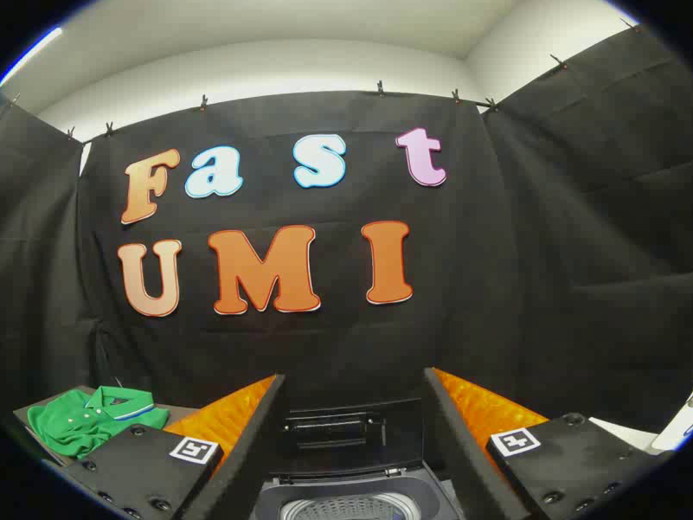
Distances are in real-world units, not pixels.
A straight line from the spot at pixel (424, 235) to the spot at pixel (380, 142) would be 46.6 cm long.
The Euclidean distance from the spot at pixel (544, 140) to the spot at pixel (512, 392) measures 120.2 cm.
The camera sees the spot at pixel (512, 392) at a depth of 89.0 cm.
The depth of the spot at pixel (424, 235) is 97.5 cm.
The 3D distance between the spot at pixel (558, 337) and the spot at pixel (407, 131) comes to 111.0 cm.
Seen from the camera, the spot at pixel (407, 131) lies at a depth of 106.4 cm.
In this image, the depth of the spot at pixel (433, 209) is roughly 100.1 cm.
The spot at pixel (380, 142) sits 103.7 cm from the camera.
